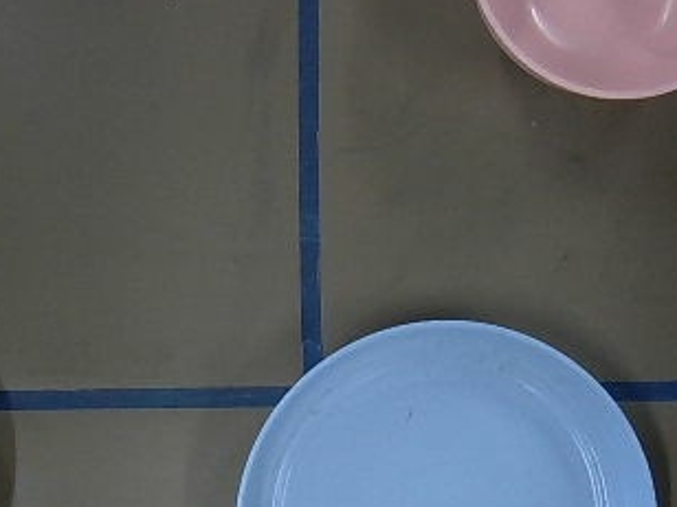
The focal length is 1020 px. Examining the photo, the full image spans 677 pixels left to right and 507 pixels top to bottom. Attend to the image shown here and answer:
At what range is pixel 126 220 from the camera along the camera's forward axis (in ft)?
1.64

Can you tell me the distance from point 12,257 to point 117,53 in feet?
0.37

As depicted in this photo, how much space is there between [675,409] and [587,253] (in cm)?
9.0

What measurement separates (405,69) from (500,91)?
0.05m

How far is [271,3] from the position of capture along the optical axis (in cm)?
50.7

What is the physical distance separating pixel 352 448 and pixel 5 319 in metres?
0.18

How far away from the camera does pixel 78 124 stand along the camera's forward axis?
19.65 inches

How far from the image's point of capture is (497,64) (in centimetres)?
51.1

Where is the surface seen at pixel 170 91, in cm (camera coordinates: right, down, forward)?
(-8.2, -7.9, 50.2)

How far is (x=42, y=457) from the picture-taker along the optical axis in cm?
49.1

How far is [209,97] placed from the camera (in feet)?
1.65

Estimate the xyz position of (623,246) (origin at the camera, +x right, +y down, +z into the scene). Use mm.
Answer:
(141, -3, 511)

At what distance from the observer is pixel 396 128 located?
1.665 ft

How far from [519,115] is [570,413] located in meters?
0.15

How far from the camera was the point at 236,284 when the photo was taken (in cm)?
50.0

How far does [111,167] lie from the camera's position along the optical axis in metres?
0.50

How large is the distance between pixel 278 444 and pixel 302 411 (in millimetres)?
20

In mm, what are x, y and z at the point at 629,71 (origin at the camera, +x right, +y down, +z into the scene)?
(136, -85, 488)
